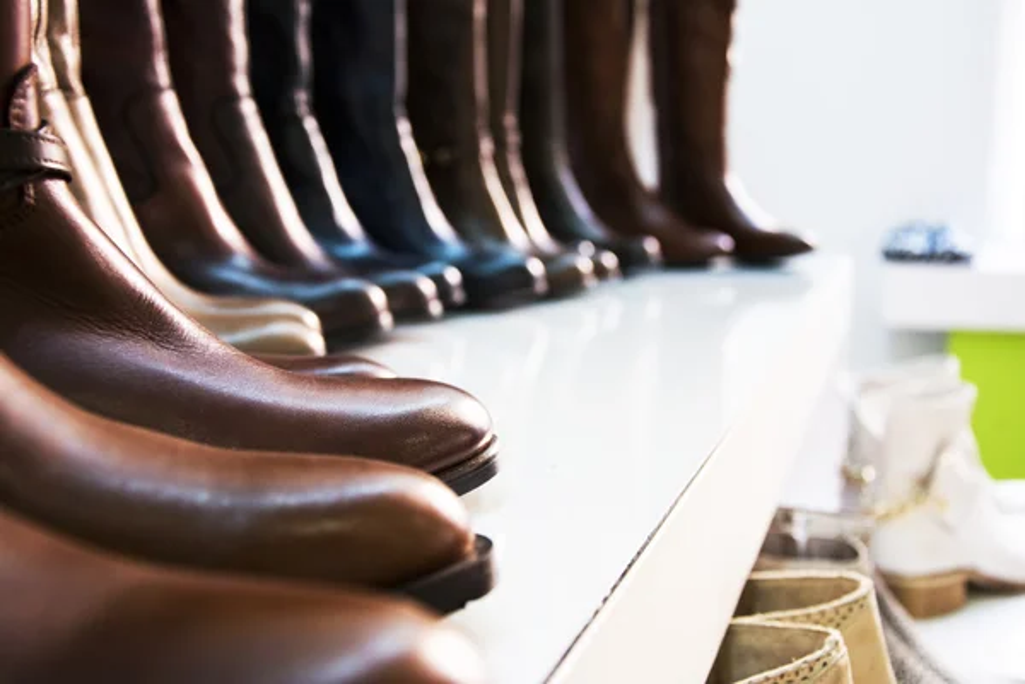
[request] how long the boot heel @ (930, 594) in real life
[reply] 7 centimetres.
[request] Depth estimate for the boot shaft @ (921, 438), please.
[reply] 181 centimetres.
